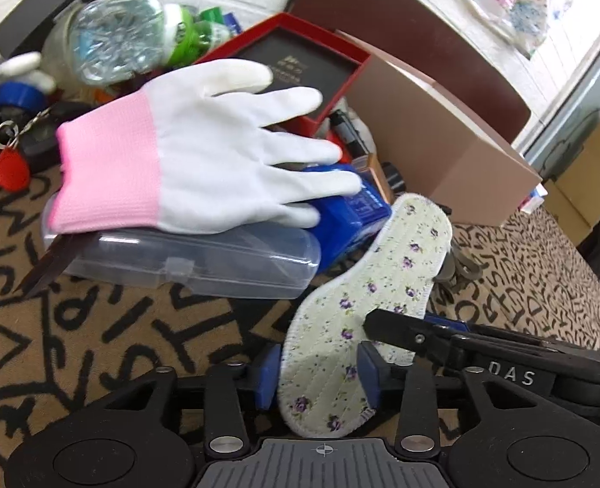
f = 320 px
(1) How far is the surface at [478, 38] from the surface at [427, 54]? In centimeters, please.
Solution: Around 18.2 centimeters.
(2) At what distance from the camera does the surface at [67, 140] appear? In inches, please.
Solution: Around 5.4 inches.
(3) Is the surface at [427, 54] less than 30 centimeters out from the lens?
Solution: No.
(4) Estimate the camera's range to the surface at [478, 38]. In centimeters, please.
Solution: Around 54.2 centimeters.
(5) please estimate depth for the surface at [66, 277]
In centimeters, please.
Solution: Around 13.8 centimeters.
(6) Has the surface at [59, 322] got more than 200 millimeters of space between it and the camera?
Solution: No.
